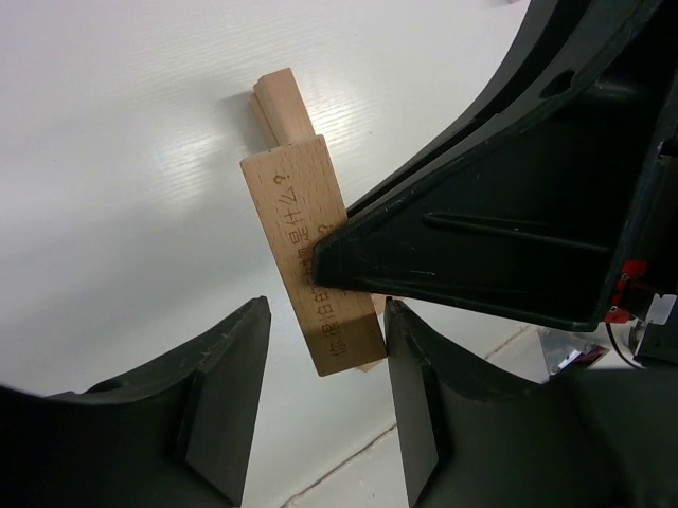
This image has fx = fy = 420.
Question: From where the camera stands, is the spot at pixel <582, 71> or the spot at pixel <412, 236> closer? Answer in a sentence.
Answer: The nearer to the camera, of the spot at pixel <582, 71> and the spot at pixel <412, 236>, is the spot at pixel <582, 71>.

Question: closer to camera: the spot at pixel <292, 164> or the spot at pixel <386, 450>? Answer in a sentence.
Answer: When the spot at pixel <292, 164> and the spot at pixel <386, 450> are compared by distance to the camera, the closer is the spot at pixel <292, 164>.

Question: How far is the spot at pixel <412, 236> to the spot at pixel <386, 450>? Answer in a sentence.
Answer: The Euclidean distance from the spot at pixel <412, 236> to the spot at pixel <386, 450> measures 16 inches.

